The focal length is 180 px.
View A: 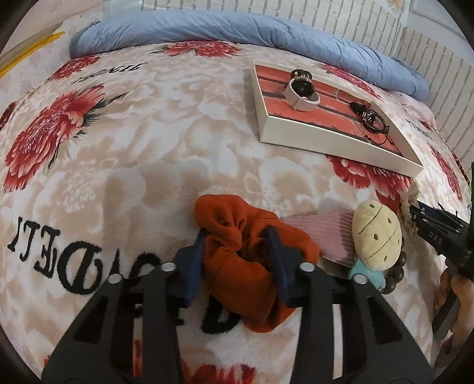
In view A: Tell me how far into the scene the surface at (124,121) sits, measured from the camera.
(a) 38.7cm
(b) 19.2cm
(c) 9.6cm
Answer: b
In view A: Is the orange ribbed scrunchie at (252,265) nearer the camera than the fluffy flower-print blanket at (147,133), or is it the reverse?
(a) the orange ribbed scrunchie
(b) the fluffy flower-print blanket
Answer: a
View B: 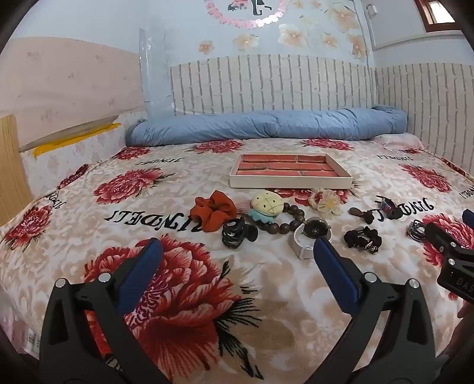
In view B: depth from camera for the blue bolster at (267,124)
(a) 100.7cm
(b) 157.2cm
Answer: a
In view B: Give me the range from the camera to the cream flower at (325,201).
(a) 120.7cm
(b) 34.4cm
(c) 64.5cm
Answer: b
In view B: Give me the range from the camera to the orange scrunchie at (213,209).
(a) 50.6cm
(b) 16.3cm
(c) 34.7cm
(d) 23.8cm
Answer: c
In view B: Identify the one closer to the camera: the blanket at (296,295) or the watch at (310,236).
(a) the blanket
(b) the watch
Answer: a
